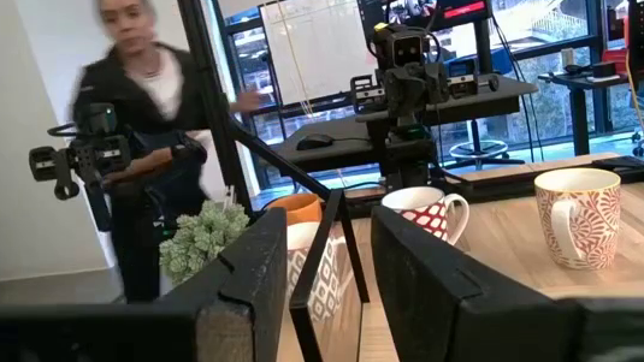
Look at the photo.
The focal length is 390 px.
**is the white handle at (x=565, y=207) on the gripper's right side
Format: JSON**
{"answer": true}

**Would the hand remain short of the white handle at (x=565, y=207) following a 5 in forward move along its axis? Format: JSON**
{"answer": true}

